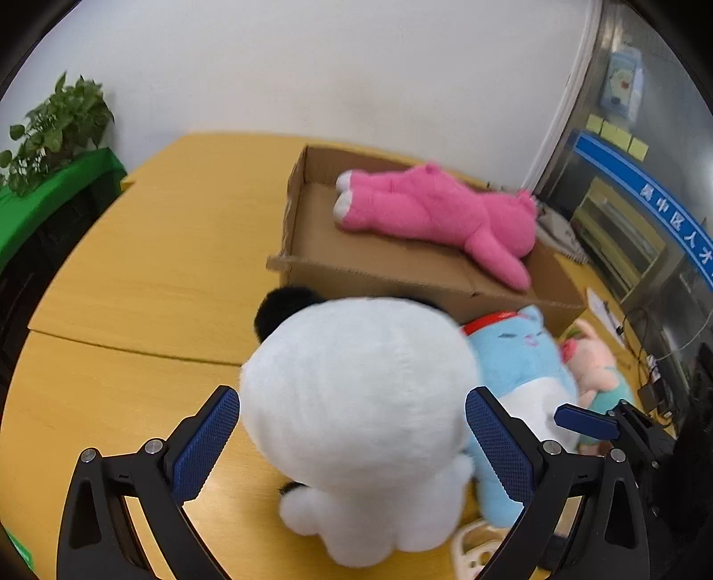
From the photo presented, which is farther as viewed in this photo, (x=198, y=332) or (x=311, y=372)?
(x=198, y=332)

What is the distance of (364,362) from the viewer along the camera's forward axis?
132 mm

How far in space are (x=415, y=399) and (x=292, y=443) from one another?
2.55 inches

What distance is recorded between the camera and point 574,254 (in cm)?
65.4

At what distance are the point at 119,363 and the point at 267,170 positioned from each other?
0.490 metres

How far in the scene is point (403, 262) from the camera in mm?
387

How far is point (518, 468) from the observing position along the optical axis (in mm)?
60

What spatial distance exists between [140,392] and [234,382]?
0.319 ft

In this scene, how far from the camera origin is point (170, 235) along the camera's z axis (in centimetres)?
32.7

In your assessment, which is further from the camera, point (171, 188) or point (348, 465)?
point (171, 188)

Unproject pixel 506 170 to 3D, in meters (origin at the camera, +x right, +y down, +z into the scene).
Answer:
(0.629, -0.555, 0.884)

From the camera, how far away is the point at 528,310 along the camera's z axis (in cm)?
27.1

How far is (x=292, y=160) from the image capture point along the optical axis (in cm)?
59.3

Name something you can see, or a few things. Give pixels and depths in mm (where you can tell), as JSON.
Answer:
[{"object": "white panda plush", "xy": [361, 402], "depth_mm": 121}, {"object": "cardboard box", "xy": [401, 277]}, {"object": "grey cloth", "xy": [557, 232], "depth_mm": 665}, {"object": "pink bear plush", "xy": [436, 219], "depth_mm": 382}, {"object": "yellow table", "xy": [147, 268], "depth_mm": 280}]

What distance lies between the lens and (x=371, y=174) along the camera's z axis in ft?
1.560

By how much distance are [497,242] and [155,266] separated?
51.6 cm

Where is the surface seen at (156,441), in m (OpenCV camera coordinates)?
(-0.062, 0.042, 0.062)

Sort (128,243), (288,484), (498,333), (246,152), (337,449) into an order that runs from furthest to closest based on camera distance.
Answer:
1. (246,152)
2. (128,243)
3. (498,333)
4. (288,484)
5. (337,449)
